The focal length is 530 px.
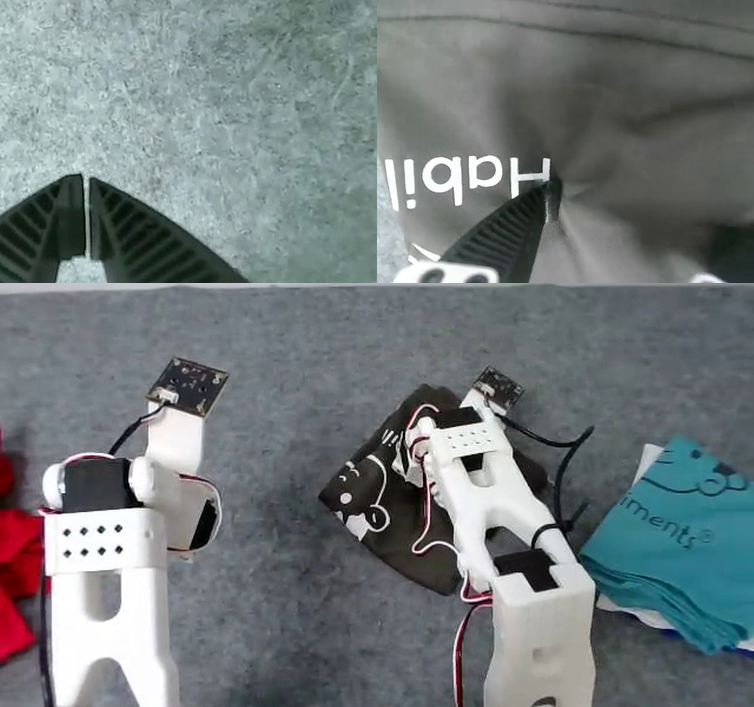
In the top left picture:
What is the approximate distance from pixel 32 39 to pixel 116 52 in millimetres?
38

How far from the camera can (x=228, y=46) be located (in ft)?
0.748

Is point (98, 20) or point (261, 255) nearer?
point (98, 20)

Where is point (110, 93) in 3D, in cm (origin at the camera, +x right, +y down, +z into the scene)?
(-3.4, -2.1, 23.0)

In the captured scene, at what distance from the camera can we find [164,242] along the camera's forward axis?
0.344ft

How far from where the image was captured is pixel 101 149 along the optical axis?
0.774ft

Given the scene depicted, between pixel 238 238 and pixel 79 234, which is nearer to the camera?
pixel 79 234

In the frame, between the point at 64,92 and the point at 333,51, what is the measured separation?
11.6 cm

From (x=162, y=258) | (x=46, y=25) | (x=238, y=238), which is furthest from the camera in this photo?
(x=238, y=238)

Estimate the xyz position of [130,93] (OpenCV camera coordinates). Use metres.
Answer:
(-0.025, -0.021, 0.231)

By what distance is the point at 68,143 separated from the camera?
0.770ft

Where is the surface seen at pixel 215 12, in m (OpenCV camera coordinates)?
(0.012, -0.055, 0.224)

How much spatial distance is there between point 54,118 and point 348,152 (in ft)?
0.422

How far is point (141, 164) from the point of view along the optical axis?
0.784 ft

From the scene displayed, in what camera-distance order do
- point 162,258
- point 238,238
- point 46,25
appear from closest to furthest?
point 162,258
point 46,25
point 238,238

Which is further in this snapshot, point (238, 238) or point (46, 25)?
point (238, 238)

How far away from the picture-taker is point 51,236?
10.9cm

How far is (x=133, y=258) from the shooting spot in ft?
0.329

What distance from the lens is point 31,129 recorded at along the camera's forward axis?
232 millimetres

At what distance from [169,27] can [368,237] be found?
0.420ft

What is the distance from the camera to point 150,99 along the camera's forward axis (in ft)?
0.760

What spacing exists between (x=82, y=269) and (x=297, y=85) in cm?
12.8

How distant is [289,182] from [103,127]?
3.36 inches
